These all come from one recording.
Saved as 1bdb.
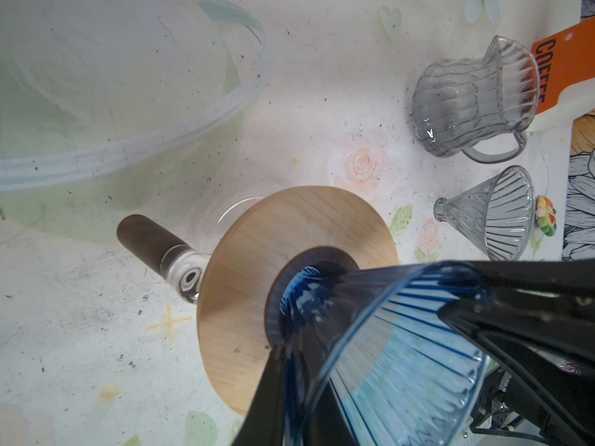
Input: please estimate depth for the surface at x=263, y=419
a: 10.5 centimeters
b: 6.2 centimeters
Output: b
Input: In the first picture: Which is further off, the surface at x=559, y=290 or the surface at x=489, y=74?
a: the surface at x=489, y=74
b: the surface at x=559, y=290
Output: a
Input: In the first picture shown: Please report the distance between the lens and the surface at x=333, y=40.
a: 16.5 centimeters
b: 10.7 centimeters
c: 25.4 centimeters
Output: c
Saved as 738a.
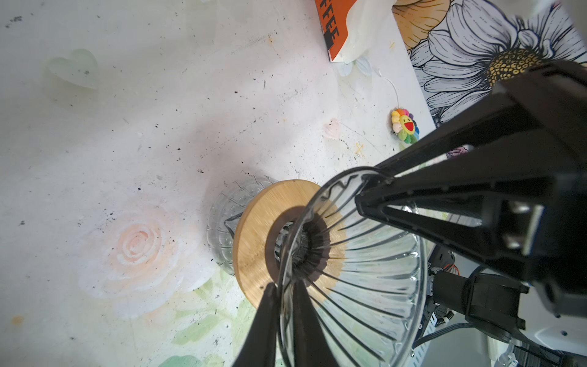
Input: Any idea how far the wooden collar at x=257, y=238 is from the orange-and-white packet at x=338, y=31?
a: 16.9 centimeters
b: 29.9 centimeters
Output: b
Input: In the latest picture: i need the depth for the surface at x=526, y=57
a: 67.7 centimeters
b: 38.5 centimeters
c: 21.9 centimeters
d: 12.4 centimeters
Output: b
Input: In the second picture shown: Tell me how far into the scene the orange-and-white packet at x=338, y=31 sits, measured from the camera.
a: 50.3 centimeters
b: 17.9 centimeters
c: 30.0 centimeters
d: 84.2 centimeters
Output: c
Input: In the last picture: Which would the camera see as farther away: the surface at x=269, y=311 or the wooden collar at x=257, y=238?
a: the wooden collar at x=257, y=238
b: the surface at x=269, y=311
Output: a
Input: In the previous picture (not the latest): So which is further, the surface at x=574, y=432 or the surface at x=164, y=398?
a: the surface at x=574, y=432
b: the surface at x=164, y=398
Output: b
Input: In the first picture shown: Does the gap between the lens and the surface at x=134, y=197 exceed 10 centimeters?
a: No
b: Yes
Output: b
